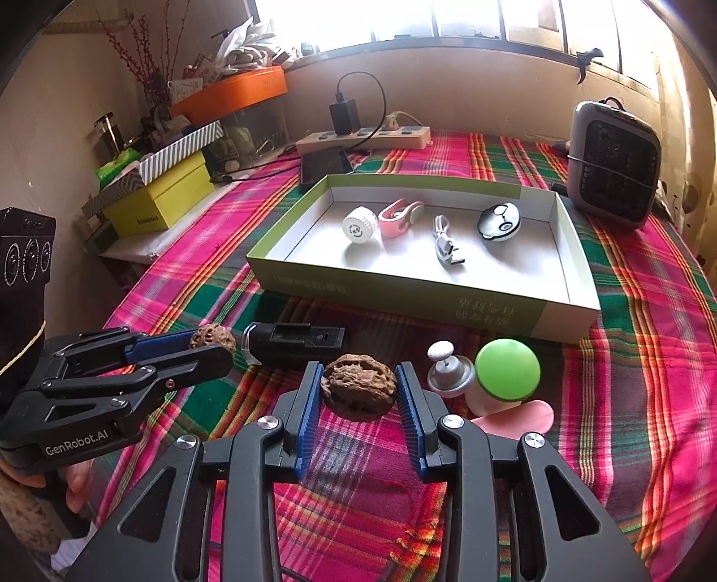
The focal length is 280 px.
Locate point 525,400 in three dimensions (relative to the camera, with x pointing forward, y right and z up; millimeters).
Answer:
(122, 91, -54)

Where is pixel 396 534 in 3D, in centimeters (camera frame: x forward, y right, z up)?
(9.2, 1.8, -10.8)

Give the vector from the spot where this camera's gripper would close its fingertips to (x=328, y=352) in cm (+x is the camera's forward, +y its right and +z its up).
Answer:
(1.8, -1.7, 0.8)

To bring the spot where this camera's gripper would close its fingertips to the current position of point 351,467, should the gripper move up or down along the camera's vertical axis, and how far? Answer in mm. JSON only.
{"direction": "down", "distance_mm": 46}

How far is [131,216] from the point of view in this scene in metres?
0.396

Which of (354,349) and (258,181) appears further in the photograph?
(258,181)

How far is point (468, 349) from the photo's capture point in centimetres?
15.2

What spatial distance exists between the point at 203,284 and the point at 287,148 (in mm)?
447

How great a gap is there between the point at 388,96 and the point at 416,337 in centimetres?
56.1

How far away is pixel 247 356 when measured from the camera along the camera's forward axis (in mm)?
163

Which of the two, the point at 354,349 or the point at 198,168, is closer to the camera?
the point at 354,349

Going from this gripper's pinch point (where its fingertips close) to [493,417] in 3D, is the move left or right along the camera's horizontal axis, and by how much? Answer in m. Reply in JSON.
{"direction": "right", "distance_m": 0.059}

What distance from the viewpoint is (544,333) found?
138mm

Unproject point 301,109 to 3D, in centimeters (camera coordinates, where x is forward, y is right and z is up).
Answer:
(54.7, -13.4, 47.0)

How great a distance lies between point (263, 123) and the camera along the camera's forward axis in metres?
0.513

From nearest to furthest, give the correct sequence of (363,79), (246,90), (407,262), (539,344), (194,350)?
(194,350), (539,344), (407,262), (246,90), (363,79)

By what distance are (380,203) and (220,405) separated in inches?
9.45

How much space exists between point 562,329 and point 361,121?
23.61 inches

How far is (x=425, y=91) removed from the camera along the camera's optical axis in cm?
44.1

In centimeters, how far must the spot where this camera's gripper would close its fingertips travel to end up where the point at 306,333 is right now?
4.5

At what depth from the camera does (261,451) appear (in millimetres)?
65

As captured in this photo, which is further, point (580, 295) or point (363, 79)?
point (363, 79)

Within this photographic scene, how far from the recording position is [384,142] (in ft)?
1.344

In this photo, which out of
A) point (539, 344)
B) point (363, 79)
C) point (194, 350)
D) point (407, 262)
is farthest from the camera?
point (363, 79)

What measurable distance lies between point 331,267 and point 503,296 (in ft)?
0.329

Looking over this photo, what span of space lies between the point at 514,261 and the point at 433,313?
0.091m

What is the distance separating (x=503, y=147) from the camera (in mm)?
380
